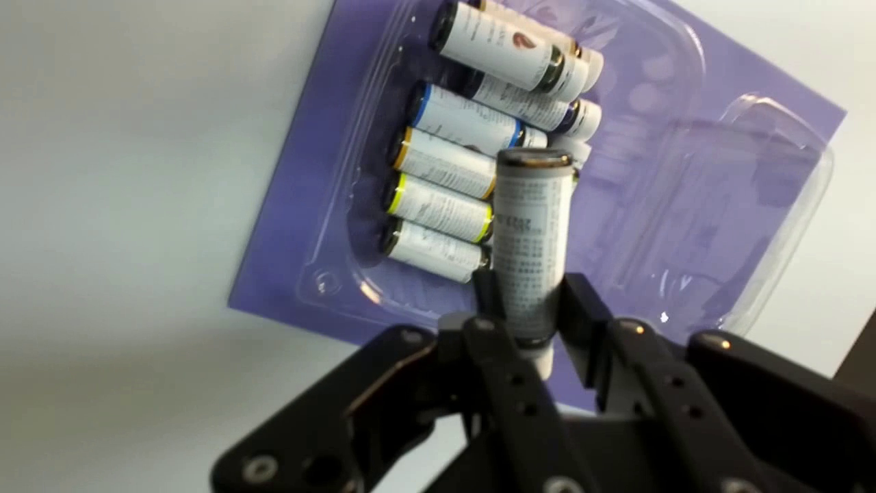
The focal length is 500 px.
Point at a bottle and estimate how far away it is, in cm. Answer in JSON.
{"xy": [533, 219], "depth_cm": 14.8}
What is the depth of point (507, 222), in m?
0.152
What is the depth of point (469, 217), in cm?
27.8
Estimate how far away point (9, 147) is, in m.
0.246
